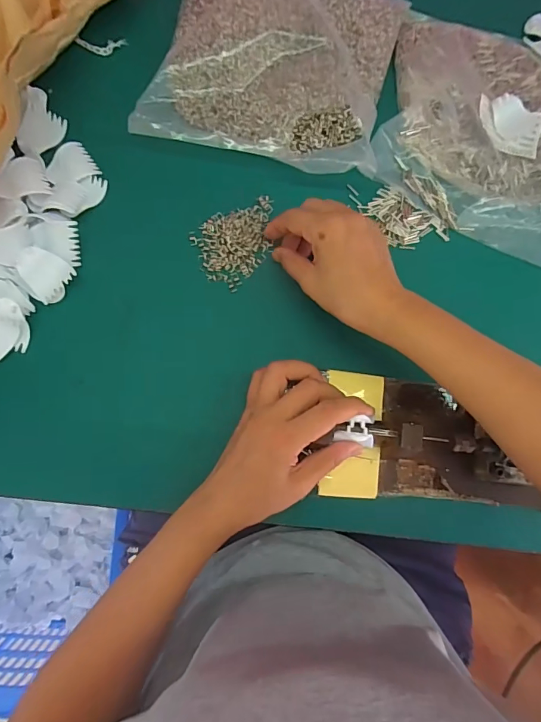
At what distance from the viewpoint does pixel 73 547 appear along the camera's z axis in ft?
3.064

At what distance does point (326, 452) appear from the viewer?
13.21 inches

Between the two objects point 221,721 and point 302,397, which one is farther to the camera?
point 302,397

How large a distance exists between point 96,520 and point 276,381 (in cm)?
81.0

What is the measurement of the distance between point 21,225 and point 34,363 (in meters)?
0.121

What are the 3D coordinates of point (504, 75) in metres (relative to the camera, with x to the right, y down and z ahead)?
(0.239, -0.292, 0.432)

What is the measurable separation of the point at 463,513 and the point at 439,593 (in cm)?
19.4

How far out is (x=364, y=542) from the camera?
0.501 m

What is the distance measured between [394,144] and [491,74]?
0.131 m

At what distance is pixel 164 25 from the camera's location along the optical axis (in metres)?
0.424

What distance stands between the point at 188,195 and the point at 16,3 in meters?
0.203

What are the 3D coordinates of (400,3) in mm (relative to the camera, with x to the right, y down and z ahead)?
(133, -367, 432)

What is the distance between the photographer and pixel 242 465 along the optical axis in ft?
1.028

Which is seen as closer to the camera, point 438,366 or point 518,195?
point 438,366

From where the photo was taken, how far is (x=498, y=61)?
0.434 meters

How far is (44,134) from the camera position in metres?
0.392

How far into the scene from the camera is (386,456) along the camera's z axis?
369 mm

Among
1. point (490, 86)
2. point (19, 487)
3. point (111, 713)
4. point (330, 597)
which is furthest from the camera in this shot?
point (490, 86)

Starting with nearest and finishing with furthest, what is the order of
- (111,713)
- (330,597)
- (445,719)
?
(445,719) < (111,713) < (330,597)

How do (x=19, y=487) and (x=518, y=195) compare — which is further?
(x=518, y=195)

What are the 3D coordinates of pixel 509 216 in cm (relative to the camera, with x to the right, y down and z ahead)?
(23.2, -14.1, 41.3)

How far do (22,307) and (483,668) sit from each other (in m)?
0.874

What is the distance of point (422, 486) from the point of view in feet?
1.221
